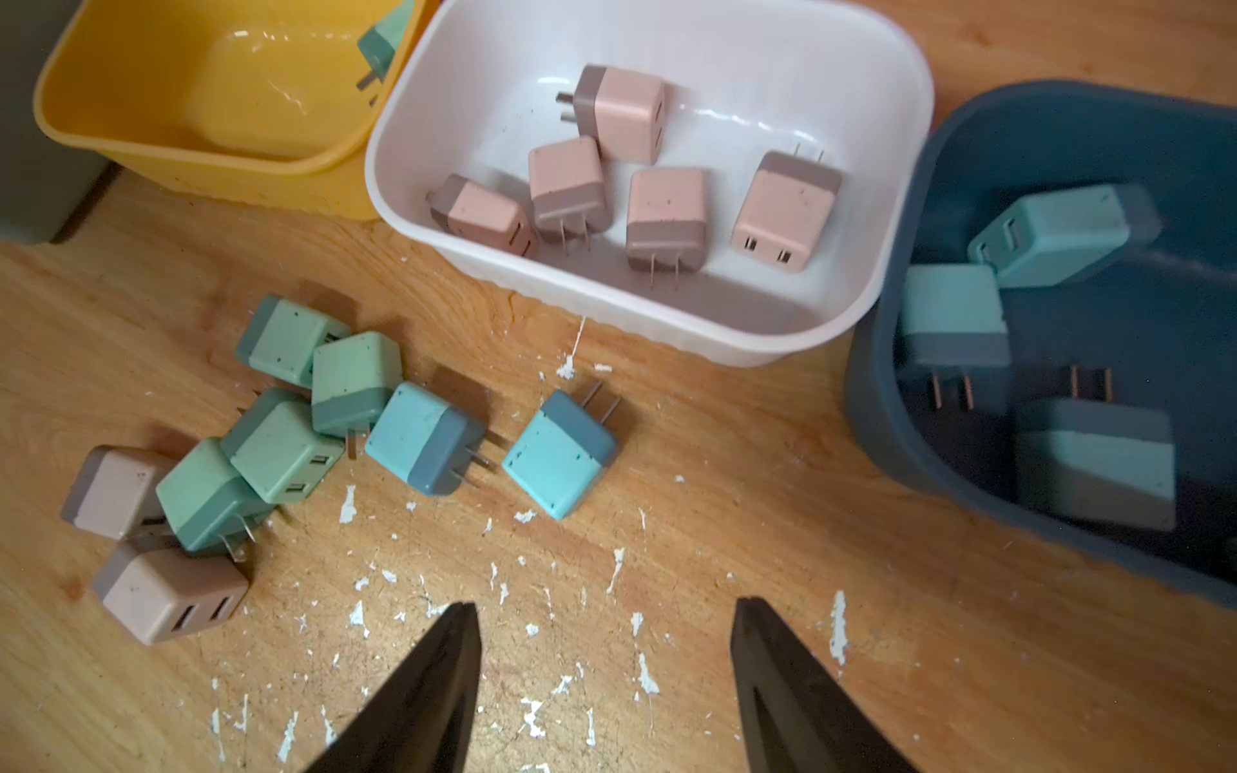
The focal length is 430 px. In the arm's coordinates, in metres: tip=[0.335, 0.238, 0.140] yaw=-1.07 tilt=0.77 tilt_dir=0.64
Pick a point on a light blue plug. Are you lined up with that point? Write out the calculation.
Light blue plug: pixel (1063, 232)
Spot straight below the gripper: (640, 567)
Offset right in the image ≈ 0.180 m
Offset up in the image ≈ 0.127 m
Image right, in the arm's axes = (cos(yaw), sin(yaw)) = (cos(-1.07), sin(-1.07)) = (0.480, -0.877)
Image up, in the arm's axes = (-sin(yaw), cos(yaw)) = (0.877, 0.480)
Move = offset right × image right + offset up × image up = 0.180 × (0.480, -0.877) + 0.127 × (0.877, 0.480) = (0.198, -0.097) m
New position = tip + move = (0.335, 0.238) + (0.198, -0.097) = (0.533, 0.141) m
Distance to move = √(0.198² + (-0.097)²) = 0.220 m
Lined up (within 0.02 m)? 0.220 ≥ 0.02, so no
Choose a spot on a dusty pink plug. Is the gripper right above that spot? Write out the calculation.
Dusty pink plug: pixel (788, 205)
Spot straight below the gripper: (640, 567)
Offset right in the image ≈ 0.079 m
Offset up in the image ≈ 0.161 m
Image right, in the arm's axes = (cos(yaw), sin(yaw)) = (cos(-1.07), sin(-1.07)) = (0.480, -0.877)
Image up, in the arm's axes = (-sin(yaw), cos(yaw)) = (0.877, 0.480)
Move = offset right × image right + offset up × image up = 0.079 × (0.480, -0.877) + 0.161 × (0.877, 0.480) = (0.179, 0.008) m
New position = tip + move = (0.335, 0.238) + (0.179, 0.008) = (0.514, 0.246) m
Distance to move = √(0.179² + 0.008²) = 0.179 m
Lined up (within 0.02 m)? 0.179 ≥ 0.02, so no
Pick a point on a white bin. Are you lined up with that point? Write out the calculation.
White bin: pixel (809, 76)
Spot straight below the gripper: (640, 567)
Offset right in the image ≈ 0.094 m
Offset up in the image ≈ 0.224 m
Image right, in the arm's axes = (cos(yaw), sin(yaw)) = (cos(-1.07), sin(-1.07)) = (0.480, -0.877)
Image up, in the arm's axes = (-sin(yaw), cos(yaw)) = (0.877, 0.480)
Move = offset right × image right + offset up × image up = 0.094 × (0.480, -0.877) + 0.224 × (0.877, 0.480) = (0.242, 0.025) m
New position = tip + move = (0.335, 0.238) + (0.242, 0.025) = (0.577, 0.263) m
Distance to move = √(0.242² + 0.025²) = 0.243 m
Lined up (within 0.02 m)? 0.243 ≥ 0.02, so no
